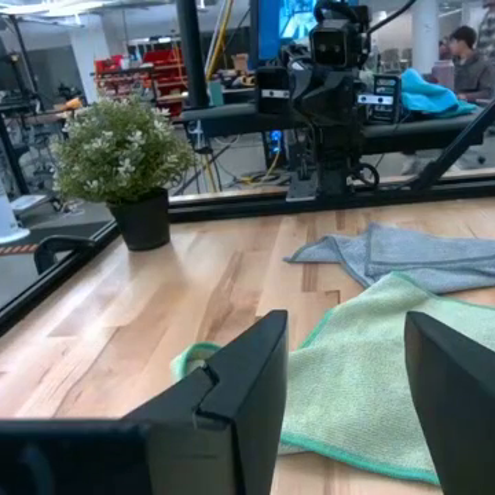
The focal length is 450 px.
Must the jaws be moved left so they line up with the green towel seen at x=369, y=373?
no
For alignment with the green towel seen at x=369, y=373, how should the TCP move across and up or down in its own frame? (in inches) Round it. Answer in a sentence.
The in-plane displacement from the gripper axis to the green towel seen at x=369, y=373 amounts to 1 in right and 6 in down.
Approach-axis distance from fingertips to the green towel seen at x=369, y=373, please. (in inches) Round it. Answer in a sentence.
Depth-wise, along the approach, the green towel seen at x=369, y=373 lies in front of the fingers by 8 in.
